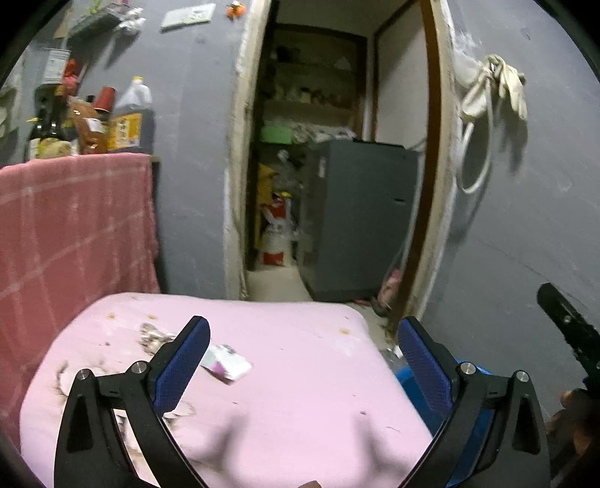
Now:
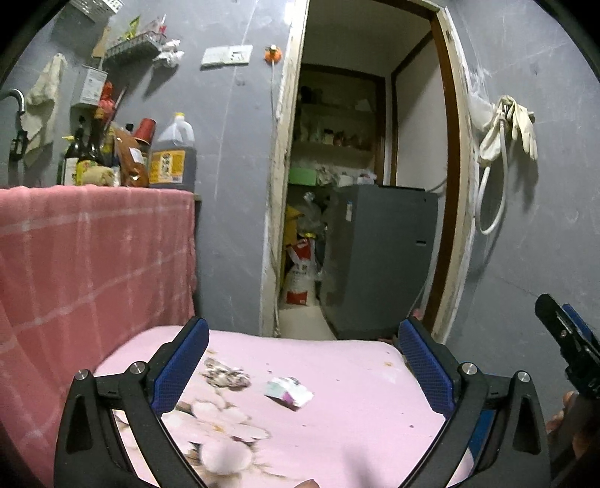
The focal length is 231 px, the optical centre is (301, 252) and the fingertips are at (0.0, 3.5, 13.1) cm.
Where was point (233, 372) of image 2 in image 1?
[166, 338]
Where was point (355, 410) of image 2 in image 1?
[297, 387]
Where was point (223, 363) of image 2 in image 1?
[160, 329]
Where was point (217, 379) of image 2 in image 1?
[151, 347]
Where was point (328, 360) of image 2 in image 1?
[274, 325]
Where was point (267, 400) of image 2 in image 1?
[201, 371]
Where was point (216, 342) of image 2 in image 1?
[160, 307]
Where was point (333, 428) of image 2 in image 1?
[267, 408]
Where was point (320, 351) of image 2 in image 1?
[268, 315]
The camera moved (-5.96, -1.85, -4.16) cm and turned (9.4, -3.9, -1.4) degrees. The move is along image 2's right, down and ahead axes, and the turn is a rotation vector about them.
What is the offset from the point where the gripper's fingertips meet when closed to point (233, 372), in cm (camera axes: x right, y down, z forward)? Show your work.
In image 1: (166, 338)
Lens distortion: too large to triangulate
Depth by eye ~ 25.7 cm
Right of the camera ~ -8.7 cm
Down from the camera ~ 15.3 cm
Offset = (right, down, depth) - fingertips = (-8.7, 15.3, 25.7) - (0.0, 3.5, 13.1) = (-8.7, 11.8, 12.6) cm
Between the fingers? no
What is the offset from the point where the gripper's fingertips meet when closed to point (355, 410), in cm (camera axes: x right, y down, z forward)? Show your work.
In image 1: (297, 387)
Lens distortion: too large to triangulate
Depth by eye ~ 22.5 cm
Right of the camera ~ 6.5 cm
Down from the camera ~ 19.0 cm
Offset = (right, down, depth) - fingertips = (6.5, 19.0, 22.5) - (0.0, 3.5, 13.1) = (6.5, 15.5, 9.4) cm
Between the fingers? no
